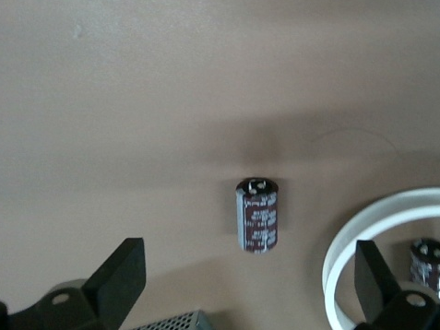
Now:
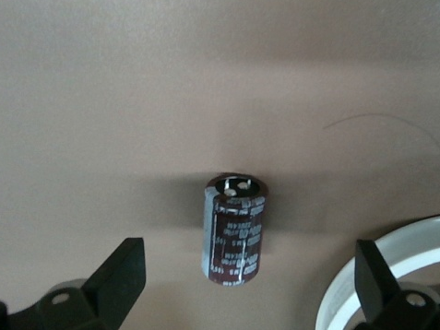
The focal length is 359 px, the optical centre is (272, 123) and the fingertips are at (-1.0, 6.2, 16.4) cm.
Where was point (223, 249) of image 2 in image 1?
[252, 229]
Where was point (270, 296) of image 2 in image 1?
[288, 258]
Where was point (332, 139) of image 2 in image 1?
[319, 148]
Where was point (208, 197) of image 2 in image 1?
[239, 196]
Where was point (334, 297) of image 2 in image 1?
[332, 255]
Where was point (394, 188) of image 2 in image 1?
[366, 176]
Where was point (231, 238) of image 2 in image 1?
[256, 221]
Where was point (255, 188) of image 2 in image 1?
[269, 186]
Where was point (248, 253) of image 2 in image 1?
[269, 230]
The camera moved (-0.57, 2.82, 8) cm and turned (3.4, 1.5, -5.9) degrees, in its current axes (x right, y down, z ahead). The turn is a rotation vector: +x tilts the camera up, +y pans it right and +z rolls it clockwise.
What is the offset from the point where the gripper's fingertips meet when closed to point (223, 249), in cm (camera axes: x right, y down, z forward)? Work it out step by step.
Match in image 1: (252, 229)
Lens distortion: small
Without the rotation = (252, 229) rotated by (-3.4, -1.5, 5.9) degrees = (230, 250)
Parallax in x = 230 - 223 = 7 px, too small to triangulate
Depth by eye ~ 16.7 cm
Right of the camera = (x - centre x) * depth / focal length = (223 - 272) * 16.7 / 359 = -2.3 cm
Down from the camera = (y - centre y) * depth / focal length = (249 - 123) * 16.7 / 359 = 5.9 cm
From the fingertips = (right, down, depth) - fingertips = (-2.3, 5.9, 16.7) - (-1.0, 6.2, 16.4) = (-1.3, -0.3, 0.3) cm
Would the fingertips close on that exact spot? yes
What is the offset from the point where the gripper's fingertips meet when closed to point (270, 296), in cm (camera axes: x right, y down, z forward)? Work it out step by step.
Match in image 1: (288, 258)
Lens distortion: small
Without the rotation = (288, 258) rotated by (-3.4, -1.5, 5.9) degrees = (263, 283)
Parallax in y = 283 - 296 = -13 px
Pixels from centre = 283 - 123 = 160 px
Depth = (focal length * move down - pixels from centre * move ahead) / parallax = (359 * 2.82 - 160 * 8) / (-13) = (1012.38 - 1280) / (-13) = -267.62 / (-13) = 20.6 cm
Right of the camera = (x - centre x) * depth / focal length = (270 - 272) * 20.6 / 359 = -0.1 cm
Down from the camera = (y - centre y) * depth / focal length = (296 - 123) * 20.6 / 359 = 9.9 cm
From the fingertips = (right, down, depth) - fingertips = (-0.1, 9.9, 20.6) - (-1.0, 6.2, 16.4) = (0.9, 3.7, 4.2) cm
Would the fingertips close on that exact spot? no
